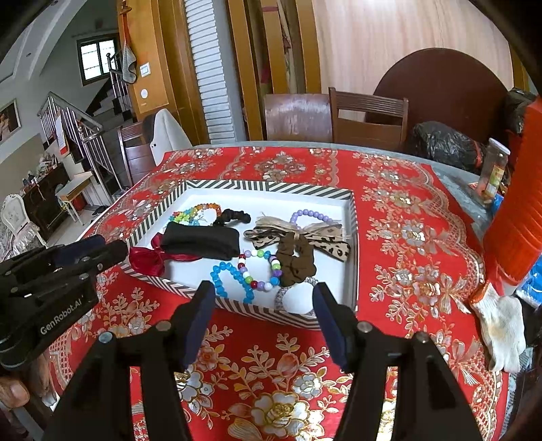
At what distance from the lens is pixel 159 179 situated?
54.0 centimetres

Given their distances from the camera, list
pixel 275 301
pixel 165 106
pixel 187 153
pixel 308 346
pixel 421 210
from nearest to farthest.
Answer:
pixel 308 346 → pixel 275 301 → pixel 421 210 → pixel 187 153 → pixel 165 106

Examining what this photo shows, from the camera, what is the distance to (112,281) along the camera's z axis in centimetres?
27.0

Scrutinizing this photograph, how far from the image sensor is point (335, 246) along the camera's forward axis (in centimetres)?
25.6

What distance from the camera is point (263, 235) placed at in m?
0.285

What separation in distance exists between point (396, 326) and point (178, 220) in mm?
370

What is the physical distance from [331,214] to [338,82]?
988mm

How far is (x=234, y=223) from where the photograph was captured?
33.6 centimetres

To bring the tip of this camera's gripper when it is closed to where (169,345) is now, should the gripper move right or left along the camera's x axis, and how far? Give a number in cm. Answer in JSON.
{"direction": "left", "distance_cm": 3.7}

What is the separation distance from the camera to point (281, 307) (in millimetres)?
217

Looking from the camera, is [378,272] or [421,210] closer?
[378,272]

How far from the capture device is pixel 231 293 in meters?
0.239

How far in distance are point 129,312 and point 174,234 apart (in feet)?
0.428

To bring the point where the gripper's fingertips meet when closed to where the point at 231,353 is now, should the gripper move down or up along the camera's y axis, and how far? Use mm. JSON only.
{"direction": "down", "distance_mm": 88}

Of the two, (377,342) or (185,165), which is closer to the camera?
(377,342)

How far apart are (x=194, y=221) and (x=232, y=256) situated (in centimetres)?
12.4

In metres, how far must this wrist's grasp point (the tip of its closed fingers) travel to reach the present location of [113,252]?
0.118

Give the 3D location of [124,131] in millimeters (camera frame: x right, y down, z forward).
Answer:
(-814, -596, 928)

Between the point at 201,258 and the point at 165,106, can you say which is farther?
the point at 165,106

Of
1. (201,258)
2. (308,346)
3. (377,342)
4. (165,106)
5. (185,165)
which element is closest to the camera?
(377,342)

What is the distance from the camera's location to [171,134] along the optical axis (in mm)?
897

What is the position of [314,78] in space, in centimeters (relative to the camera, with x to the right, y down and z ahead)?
(26.0, -75.4, 79.0)

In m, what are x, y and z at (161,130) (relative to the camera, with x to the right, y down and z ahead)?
(-0.514, -0.520, 0.881)

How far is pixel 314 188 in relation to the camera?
334 millimetres

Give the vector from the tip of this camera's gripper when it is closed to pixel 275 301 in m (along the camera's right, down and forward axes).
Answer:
(0.015, 0.041, 0.096)

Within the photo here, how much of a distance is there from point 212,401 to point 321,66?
4.261ft

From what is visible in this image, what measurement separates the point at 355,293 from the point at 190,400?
20.0 centimetres
